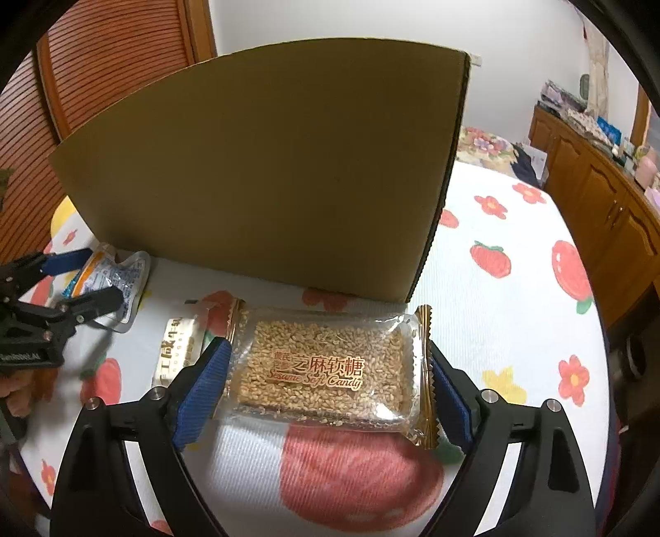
(1) Roughly how far is the white cloth at pixel (515, 314) from the sesame soft candy pack at pixel (326, 367) in the actual scene?
Solution: 123 mm
(2) Roughly how far is the white nougat packet at pixel (177, 351) from pixel (116, 226) in the actual scene?
Solution: 130 mm
(3) Roughly how far is pixel (137, 120) from pixel (247, 276) in the actual scene?
Solution: 112 mm
(4) Roughly how far is pixel (287, 450) from pixel (521, 280) in the actual scene?
Solution: 178 mm
